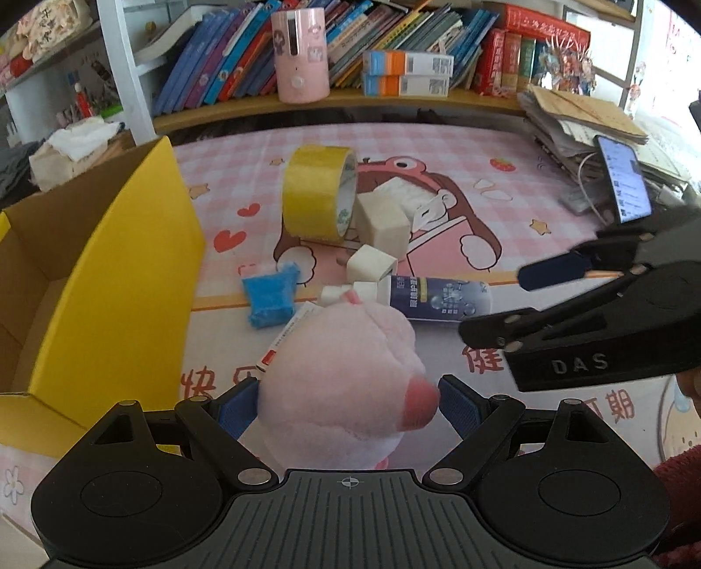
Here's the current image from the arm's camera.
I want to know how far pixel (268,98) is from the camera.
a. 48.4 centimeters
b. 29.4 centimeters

a

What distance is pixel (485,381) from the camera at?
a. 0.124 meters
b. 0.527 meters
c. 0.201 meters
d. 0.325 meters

c

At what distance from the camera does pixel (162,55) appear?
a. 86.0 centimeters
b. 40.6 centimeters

b

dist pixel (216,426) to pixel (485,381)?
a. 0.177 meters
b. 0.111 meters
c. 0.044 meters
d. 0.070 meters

a

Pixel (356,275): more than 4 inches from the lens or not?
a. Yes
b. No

a

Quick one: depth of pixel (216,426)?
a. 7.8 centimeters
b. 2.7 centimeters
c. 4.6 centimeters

a

